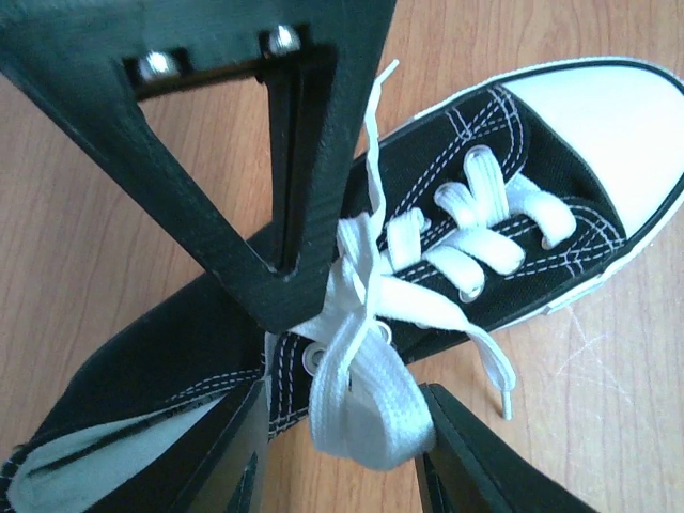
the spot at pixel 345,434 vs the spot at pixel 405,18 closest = the spot at pixel 345,434
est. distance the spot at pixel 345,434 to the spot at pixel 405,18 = 19.6 cm
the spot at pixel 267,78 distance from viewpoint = 9.9 cm
